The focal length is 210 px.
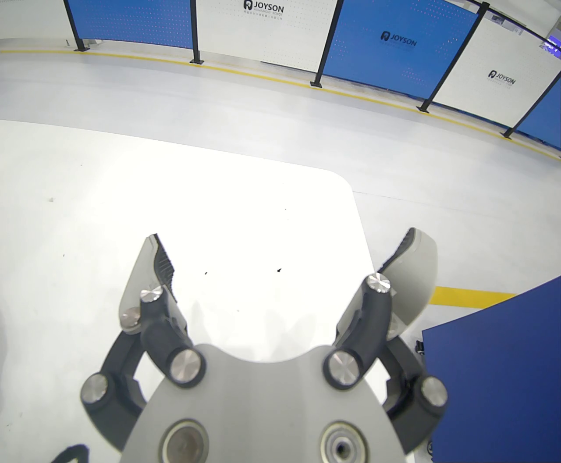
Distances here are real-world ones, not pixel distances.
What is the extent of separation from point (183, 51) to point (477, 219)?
330.5 centimetres

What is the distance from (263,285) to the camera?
260 millimetres

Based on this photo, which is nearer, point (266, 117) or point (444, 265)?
point (444, 265)

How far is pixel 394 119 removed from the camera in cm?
223.6

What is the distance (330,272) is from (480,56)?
11.824 feet

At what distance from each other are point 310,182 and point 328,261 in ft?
0.557

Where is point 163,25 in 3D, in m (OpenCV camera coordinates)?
(-1.125, -2.149, 2.098)

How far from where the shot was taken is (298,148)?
61.73 inches

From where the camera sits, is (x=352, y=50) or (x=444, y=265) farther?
(x=352, y=50)

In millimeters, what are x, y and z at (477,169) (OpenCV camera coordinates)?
(2088, -568, 1929)

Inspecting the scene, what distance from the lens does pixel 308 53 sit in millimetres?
2241

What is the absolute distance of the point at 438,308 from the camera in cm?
102.3

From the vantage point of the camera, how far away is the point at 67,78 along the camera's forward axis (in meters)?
1.755

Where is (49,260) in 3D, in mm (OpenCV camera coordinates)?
(-262, 41, 240)

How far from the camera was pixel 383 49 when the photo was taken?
2156mm

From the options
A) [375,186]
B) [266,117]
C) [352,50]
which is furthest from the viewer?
[352,50]

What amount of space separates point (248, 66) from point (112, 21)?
1499 millimetres

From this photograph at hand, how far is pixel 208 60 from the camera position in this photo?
237.6 centimetres

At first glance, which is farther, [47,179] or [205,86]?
[205,86]

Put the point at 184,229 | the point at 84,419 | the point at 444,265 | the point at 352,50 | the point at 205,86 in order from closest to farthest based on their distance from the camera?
the point at 84,419, the point at 184,229, the point at 444,265, the point at 205,86, the point at 352,50

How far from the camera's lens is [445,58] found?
2149 mm

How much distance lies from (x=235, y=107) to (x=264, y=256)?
6.174ft

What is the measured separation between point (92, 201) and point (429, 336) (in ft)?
4.011
